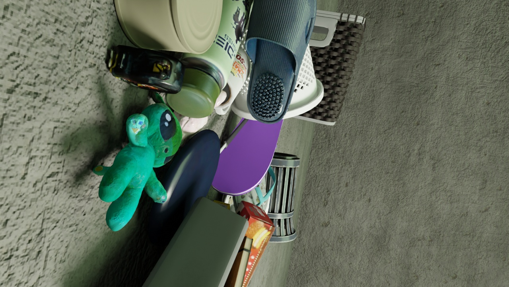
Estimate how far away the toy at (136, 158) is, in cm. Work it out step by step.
Edges: (176, 118), (106, 223)
True span ≈ 14.9 cm
Span in pixels = sqrt((176 - 106)^2 + (223 - 118)^2) = 126 px
Focal length ≈ 360 px
Depth = focal length * true span / span in pixels = 360 * 14.9 / 126 = 42.6 cm
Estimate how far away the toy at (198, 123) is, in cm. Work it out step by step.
Edges: (179, 121), (226, 97)
True span ≈ 8.0 cm
Span in pixels = sqrt((226 - 179)^2 + (121 - 97)^2) = 53 px
Depth = focal length * true span / span in pixels = 360 * 8.0 / 53 = 54.3 cm
